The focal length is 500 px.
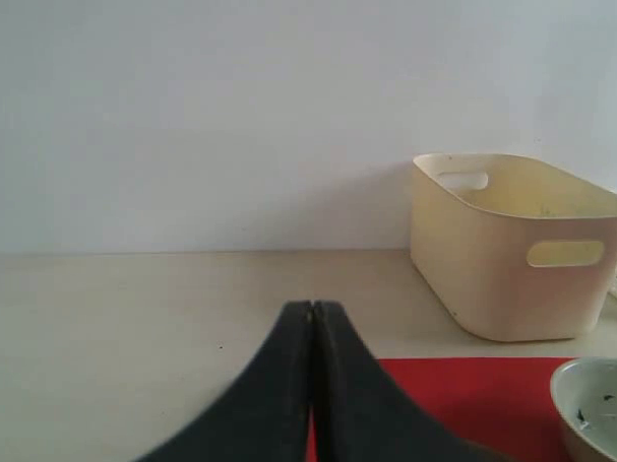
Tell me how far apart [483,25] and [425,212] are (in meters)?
0.235

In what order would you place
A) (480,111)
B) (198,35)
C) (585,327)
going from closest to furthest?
1. (585,327)
2. (198,35)
3. (480,111)

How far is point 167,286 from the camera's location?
605mm

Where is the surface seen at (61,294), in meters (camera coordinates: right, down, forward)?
(-0.281, 0.072, 0.582)

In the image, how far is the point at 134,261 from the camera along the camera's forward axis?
0.664 meters

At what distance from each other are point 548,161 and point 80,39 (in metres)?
0.606

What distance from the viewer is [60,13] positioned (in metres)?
0.555

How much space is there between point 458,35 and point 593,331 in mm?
367

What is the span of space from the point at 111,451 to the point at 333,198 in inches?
15.76

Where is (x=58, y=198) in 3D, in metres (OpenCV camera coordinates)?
(-0.320, -0.042, 0.648)

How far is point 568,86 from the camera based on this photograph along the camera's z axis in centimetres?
63.1

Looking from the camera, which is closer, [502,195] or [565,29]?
[565,29]

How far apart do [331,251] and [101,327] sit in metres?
0.313

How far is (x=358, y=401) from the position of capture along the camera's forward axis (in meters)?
0.077

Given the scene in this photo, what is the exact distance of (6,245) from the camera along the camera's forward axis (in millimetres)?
670

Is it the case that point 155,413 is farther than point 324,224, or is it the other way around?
point 324,224

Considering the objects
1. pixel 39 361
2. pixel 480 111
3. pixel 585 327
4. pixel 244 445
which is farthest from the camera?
pixel 480 111

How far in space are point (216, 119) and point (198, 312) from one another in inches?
9.30

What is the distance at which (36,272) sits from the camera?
0.628 meters

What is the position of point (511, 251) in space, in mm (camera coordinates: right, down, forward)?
(187, 18, 463)

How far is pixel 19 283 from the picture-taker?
604mm

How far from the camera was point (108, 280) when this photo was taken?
2.014 ft

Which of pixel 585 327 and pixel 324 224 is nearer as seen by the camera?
pixel 585 327
